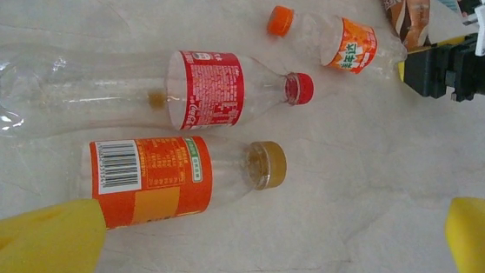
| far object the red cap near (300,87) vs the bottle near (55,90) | red cap |
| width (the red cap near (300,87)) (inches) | 1.0 |
